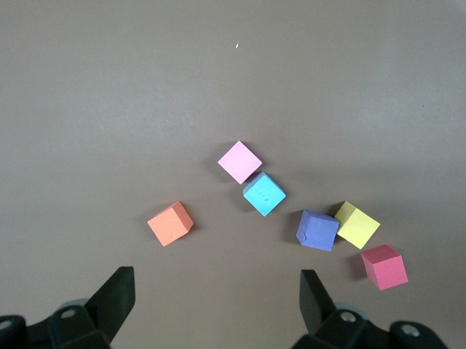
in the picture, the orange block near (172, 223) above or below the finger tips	above
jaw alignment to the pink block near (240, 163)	0.8 inches right, then 2.2 inches up
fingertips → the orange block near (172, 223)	16.1 inches
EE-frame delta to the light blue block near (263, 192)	2.5 inches right, then 0.0 inches up, then 15.1 inches forward
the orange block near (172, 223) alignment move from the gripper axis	4.5 inches left, then 2.5 inches down
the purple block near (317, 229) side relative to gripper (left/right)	right
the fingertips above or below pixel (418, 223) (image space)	below
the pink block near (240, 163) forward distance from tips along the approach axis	15.0 inches
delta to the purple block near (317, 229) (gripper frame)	6.8 inches right, then 2.9 inches down, then 15.2 inches forward
